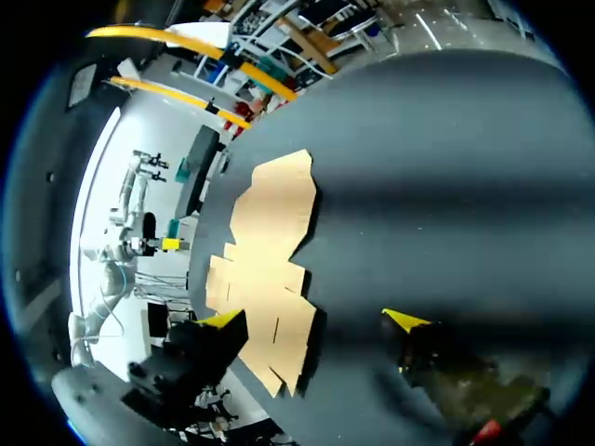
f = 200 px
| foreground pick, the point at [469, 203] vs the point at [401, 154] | the point at [469, 203] |
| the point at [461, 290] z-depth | 12.5 cm |
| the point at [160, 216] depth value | 233.7 cm |
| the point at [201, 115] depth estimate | 250.3 cm |
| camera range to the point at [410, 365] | 6.1 cm |
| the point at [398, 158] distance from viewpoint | 19.2 cm |
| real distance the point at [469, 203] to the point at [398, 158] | 9.6 cm |
